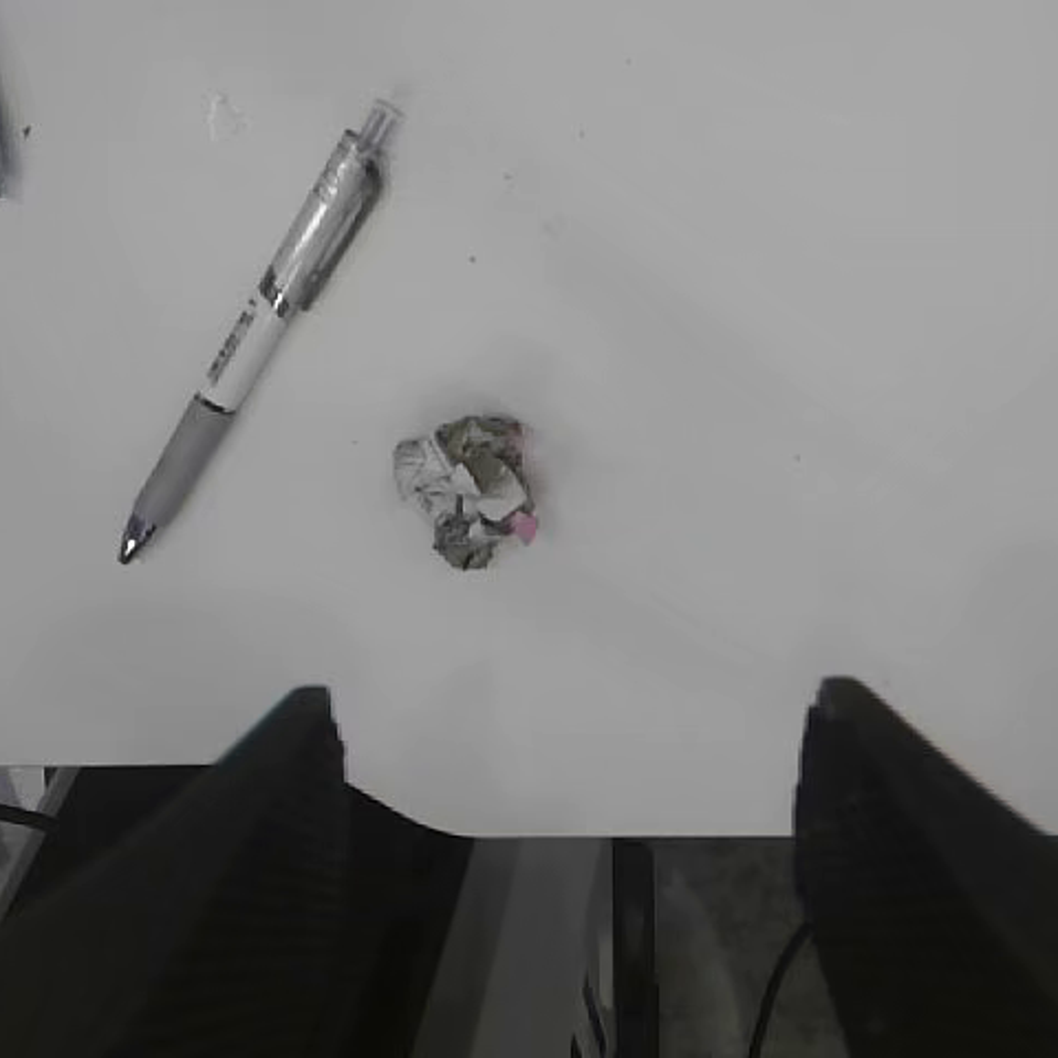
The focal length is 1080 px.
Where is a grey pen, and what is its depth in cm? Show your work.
Pixel: (342, 197)
Edges: (134, 557), (393, 108)
Size in pixels = √((393 − 134)² + (557 − 108)²) = 518 px
Real size ≈ 14.7 cm
Distance from the camera = focal length × real size ÷ size in pixels = 1080 × 14.7 ÷ 518 = 30.6 cm
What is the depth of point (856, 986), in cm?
9.9
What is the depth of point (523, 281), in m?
0.30
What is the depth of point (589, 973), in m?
0.90
